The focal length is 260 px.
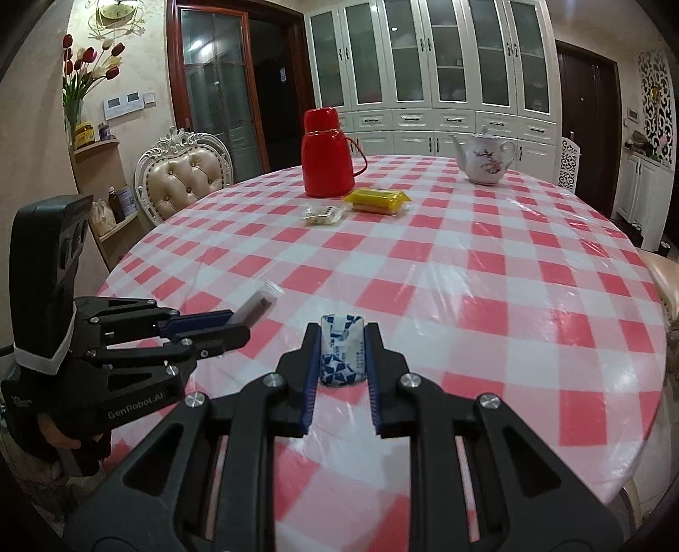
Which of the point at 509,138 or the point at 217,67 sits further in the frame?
the point at 509,138

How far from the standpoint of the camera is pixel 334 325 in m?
0.117

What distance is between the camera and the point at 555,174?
5.358 feet

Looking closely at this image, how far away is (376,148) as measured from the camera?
2.302 metres

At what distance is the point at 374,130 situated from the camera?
87.39 inches

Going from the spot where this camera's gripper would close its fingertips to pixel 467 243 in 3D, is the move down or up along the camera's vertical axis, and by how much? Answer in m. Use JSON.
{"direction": "up", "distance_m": 0.068}

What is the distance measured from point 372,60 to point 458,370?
255.1cm

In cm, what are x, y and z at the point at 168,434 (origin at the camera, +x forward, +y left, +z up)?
(5.0, 5.0, -4.9)

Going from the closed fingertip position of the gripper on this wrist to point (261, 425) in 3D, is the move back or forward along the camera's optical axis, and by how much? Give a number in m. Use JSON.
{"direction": "back", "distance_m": 0.071}

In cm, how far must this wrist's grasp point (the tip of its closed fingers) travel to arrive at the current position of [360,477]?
10.6

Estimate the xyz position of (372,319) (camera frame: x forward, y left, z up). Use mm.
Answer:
(265, -30, -57)

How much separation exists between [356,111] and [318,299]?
241.3cm

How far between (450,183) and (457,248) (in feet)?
1.254

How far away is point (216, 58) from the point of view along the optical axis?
1402 millimetres

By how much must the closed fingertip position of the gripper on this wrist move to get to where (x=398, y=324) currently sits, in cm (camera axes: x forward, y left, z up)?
(12.5, -5.4, -2.4)

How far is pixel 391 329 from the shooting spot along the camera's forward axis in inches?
9.82

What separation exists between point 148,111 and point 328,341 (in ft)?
5.051

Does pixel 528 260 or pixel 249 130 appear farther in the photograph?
pixel 249 130

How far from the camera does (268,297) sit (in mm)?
180

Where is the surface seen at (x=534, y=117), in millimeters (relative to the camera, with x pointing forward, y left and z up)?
(1483, -1599, 1234)

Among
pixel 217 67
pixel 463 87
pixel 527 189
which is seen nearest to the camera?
pixel 527 189

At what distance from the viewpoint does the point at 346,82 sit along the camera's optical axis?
205.1cm

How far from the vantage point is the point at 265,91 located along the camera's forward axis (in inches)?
96.77

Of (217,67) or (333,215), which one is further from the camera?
(217,67)

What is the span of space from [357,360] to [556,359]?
8.28 inches

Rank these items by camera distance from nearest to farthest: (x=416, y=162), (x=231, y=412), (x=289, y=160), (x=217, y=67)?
(x=231, y=412), (x=416, y=162), (x=217, y=67), (x=289, y=160)

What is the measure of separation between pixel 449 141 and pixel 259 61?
93.37 inches
